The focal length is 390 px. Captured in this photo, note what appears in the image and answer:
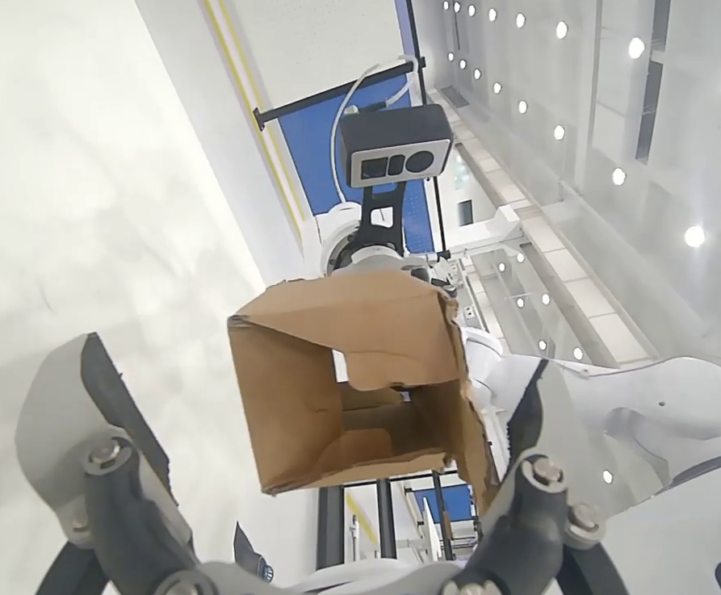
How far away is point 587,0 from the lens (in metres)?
5.020

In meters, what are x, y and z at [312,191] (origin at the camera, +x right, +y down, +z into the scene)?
(-0.385, -0.829, 3.139)

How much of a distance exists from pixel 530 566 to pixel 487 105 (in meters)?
8.495

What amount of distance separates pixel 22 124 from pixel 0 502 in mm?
234

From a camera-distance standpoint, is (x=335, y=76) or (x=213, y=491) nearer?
(x=213, y=491)

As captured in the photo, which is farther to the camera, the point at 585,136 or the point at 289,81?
the point at 585,136

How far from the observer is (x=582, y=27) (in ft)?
17.069

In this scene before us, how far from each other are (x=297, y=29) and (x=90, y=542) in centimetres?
297.4

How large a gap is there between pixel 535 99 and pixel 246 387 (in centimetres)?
751.9

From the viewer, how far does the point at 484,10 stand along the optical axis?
6.759 metres

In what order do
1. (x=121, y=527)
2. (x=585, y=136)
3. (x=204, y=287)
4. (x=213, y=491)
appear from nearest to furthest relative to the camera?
(x=121, y=527)
(x=213, y=491)
(x=204, y=287)
(x=585, y=136)

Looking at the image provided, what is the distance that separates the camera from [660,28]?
4.237 metres

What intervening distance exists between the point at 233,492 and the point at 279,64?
9.268ft

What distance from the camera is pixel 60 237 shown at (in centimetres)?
25.1

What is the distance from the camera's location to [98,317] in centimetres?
26.9

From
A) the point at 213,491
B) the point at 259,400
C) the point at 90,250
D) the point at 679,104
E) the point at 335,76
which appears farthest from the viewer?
the point at 679,104

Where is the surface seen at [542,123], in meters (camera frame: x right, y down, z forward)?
(2.821, -2.701, 6.422)

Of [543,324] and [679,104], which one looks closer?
[679,104]

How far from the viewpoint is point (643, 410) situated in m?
0.474

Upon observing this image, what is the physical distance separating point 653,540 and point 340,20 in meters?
2.866

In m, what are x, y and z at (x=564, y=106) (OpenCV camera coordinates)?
(2.905, -2.715, 5.886)

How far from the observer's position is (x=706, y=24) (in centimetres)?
376.2

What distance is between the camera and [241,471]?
1.406 ft
